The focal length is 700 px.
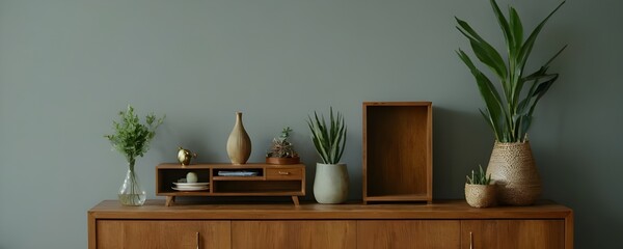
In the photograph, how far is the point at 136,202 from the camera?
132 inches

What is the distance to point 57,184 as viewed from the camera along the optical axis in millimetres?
3555

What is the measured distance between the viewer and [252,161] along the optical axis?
357 centimetres

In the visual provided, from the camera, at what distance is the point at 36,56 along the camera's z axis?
3539 mm

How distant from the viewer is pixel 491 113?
134 inches

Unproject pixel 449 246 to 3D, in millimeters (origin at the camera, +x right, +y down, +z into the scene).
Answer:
(620, 549, 3172)

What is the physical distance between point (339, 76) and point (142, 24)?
1.02 meters

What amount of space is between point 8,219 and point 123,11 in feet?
3.91

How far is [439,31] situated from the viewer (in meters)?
3.55

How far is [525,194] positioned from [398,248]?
0.67 m

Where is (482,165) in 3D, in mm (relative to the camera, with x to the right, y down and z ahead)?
(866, 208, 3572)

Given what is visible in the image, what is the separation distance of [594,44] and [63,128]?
2712mm

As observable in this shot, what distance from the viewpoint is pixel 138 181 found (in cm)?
340

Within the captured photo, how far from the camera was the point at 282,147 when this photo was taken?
343cm

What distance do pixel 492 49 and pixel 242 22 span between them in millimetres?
1234

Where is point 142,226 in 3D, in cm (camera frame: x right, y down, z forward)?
(-76, 46, 318)

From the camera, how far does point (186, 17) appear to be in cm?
354

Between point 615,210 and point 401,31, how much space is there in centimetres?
142
